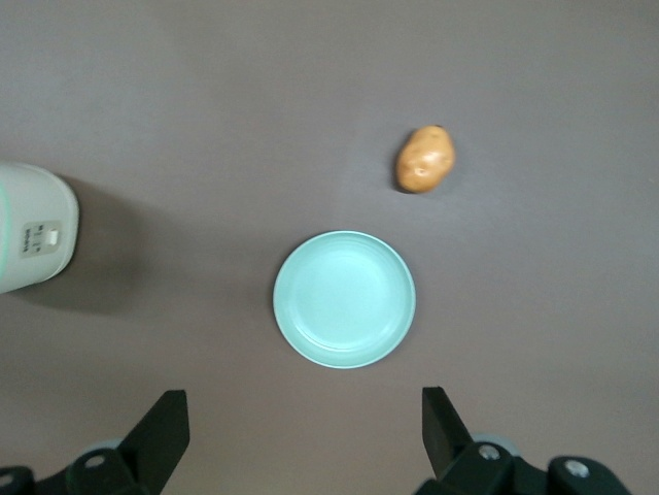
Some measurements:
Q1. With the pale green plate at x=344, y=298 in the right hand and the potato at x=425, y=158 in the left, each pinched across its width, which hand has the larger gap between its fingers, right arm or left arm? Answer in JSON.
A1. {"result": "right arm"}

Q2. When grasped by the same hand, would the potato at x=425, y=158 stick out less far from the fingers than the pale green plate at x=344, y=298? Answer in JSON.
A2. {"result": "yes"}

